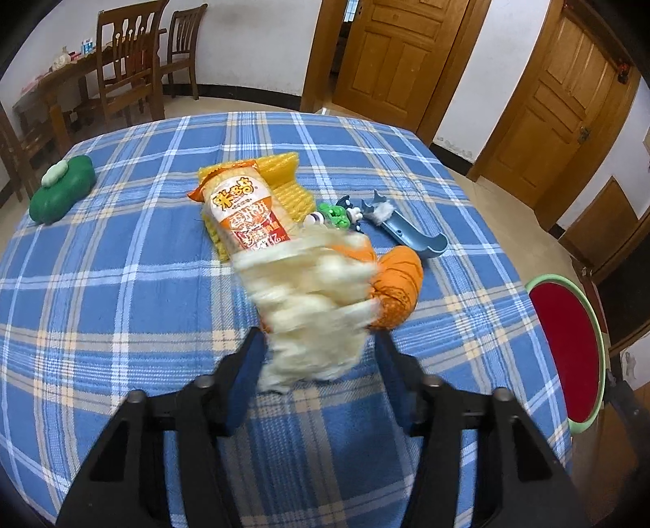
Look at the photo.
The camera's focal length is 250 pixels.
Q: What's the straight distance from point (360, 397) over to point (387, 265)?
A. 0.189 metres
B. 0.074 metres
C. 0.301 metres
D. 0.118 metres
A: B
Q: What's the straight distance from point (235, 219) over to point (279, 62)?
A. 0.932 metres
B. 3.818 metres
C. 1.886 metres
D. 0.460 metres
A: C
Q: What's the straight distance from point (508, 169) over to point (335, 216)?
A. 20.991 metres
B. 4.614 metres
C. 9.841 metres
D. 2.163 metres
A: D
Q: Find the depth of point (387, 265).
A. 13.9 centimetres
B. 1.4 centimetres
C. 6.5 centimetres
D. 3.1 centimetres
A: A
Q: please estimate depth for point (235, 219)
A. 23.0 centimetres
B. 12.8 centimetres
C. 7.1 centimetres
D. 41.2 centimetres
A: B
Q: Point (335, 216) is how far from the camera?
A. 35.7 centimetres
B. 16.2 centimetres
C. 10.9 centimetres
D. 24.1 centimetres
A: B
